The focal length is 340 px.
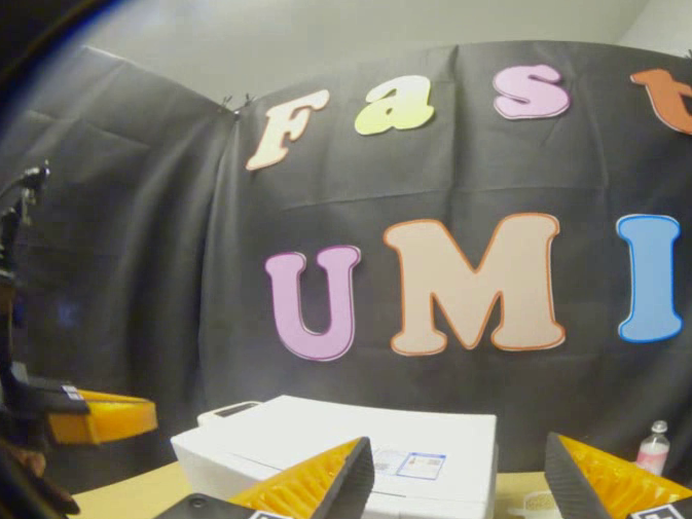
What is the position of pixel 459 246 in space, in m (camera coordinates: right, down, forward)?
(0.230, -0.034, 0.650)

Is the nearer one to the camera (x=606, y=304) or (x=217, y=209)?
(x=606, y=304)

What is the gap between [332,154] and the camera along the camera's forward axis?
865 millimetres

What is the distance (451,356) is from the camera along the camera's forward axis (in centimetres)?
61.2

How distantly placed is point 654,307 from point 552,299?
227 millimetres

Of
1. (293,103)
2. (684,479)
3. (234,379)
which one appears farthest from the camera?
(293,103)

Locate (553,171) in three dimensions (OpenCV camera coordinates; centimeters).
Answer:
(42.1, -23.4, 58.3)

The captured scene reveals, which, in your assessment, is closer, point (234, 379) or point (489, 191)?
point (489, 191)

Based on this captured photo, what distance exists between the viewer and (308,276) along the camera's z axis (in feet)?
2.653

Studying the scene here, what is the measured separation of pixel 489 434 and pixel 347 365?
16.55 inches

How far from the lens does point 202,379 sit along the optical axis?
95.4cm

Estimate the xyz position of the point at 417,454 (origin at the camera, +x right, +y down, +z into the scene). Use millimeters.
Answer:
(66, 253, 312)

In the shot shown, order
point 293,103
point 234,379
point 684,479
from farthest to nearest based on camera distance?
1. point 293,103
2. point 234,379
3. point 684,479

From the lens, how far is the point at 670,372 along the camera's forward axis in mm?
380

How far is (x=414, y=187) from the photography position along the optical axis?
730 mm

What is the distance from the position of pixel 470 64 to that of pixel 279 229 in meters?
0.747

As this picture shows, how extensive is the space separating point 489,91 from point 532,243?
0.485 meters

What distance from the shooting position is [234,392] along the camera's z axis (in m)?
0.879

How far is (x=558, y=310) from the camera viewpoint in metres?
0.528

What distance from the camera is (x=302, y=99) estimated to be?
99.9 centimetres

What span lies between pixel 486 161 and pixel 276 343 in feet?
2.330

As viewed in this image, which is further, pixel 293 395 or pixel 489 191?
pixel 293 395

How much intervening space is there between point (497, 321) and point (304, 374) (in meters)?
0.483
